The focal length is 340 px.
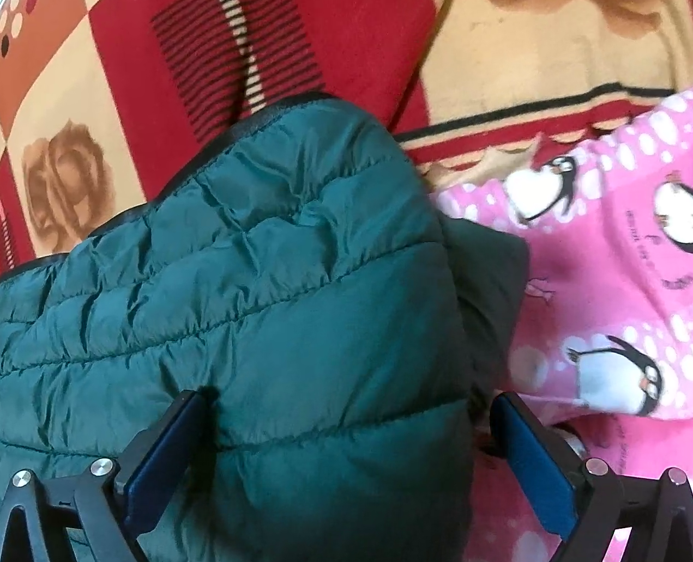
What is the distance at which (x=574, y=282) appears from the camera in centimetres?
14.9

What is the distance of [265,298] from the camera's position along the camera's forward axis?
11.0 centimetres

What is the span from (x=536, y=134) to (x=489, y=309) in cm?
13.3

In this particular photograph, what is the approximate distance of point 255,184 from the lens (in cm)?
12.9

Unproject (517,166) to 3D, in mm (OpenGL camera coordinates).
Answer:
(104, 71, -178)

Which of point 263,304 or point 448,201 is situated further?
point 448,201

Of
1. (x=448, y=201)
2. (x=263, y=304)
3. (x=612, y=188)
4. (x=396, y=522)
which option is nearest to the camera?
(x=396, y=522)

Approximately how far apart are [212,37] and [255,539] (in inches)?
11.09

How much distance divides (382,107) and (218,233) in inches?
5.07

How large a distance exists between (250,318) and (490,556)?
136 mm

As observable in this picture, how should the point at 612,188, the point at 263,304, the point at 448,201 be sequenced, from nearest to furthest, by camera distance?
the point at 263,304 → the point at 612,188 → the point at 448,201

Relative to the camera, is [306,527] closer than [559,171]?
Yes

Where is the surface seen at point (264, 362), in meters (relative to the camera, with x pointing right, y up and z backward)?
(-0.026, -0.025, -0.100)

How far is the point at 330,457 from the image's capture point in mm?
84

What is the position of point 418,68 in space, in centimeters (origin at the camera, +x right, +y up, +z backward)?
(4.4, 13.2, -17.5)

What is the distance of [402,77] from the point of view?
0.583ft

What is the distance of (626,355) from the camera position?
11.2 centimetres

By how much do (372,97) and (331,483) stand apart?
201 millimetres

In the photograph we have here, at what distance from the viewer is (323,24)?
6.74 inches

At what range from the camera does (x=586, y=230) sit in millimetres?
148

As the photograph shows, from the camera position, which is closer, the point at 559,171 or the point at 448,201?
the point at 559,171

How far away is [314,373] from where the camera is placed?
0.092 m

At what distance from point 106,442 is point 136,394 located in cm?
2.9
